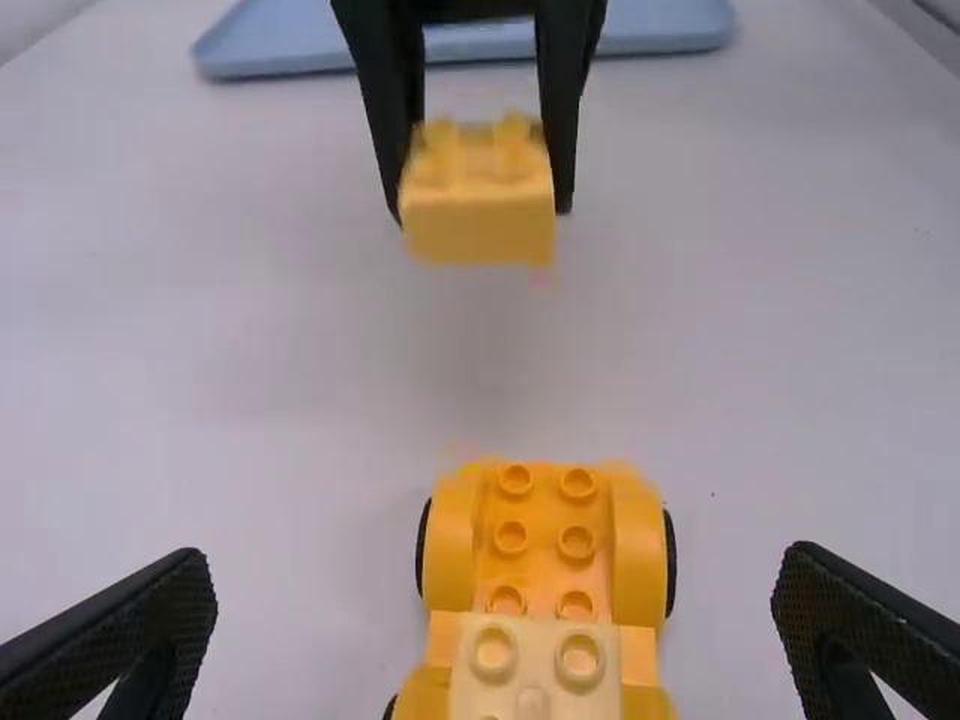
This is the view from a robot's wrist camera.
Question: In the wrist camera image, what side-to-side and up-down translation aligns the tool tip with the pale yellow block at pixel (536, 677) (metres)? Count left and up as positive.
Answer: (-0.008, -0.027)

